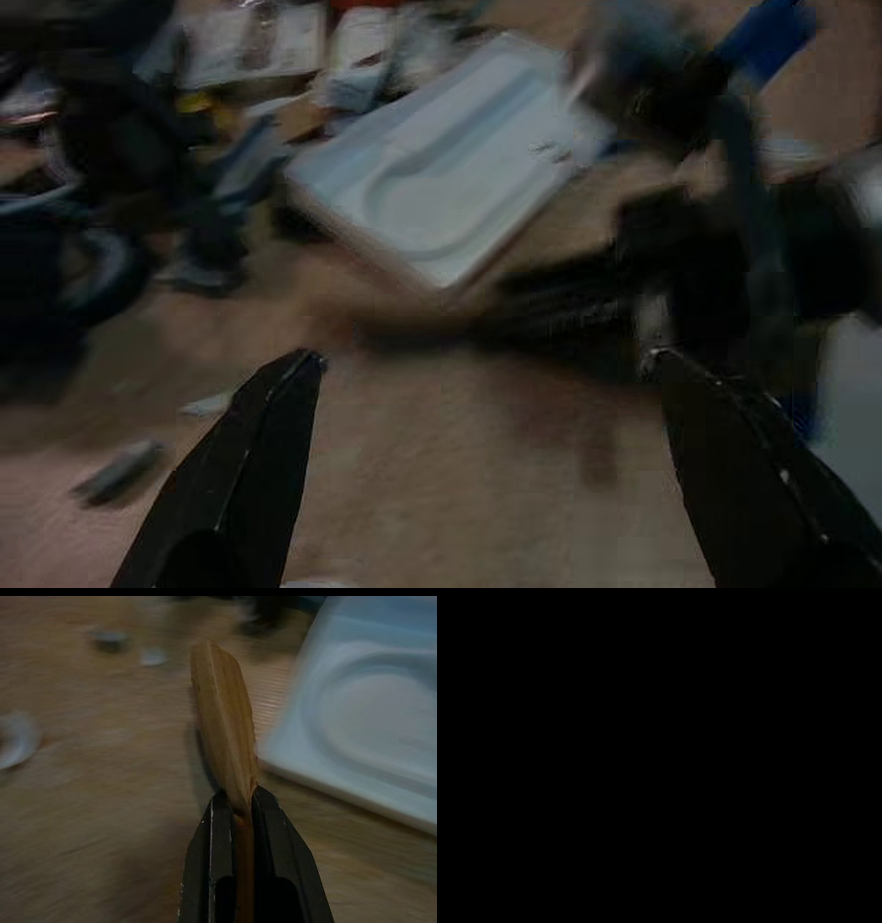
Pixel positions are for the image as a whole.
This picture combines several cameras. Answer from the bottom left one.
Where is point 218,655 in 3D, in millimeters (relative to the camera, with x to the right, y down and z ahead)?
(0, -47, 130)

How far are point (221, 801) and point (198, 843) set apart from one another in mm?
21

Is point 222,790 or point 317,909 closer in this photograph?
point 317,909

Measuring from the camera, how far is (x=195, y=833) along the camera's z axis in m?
0.080

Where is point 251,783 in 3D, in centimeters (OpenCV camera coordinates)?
(1.2, 1.0, 9.9)

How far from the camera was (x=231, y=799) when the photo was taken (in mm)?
96

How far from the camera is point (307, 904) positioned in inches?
2.48

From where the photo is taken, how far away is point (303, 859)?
0.068 m

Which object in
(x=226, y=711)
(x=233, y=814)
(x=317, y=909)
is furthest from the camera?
(x=226, y=711)

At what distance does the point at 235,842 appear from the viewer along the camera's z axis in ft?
0.256

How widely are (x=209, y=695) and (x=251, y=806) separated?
5.5 cm

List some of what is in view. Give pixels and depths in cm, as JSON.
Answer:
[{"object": "flat wooden stick", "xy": [225, 726], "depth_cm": 10.8}]

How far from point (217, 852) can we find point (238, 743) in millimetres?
44

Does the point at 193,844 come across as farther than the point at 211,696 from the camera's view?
No

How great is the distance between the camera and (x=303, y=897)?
0.064 meters

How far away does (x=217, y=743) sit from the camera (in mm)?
109

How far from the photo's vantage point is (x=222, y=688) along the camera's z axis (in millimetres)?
119
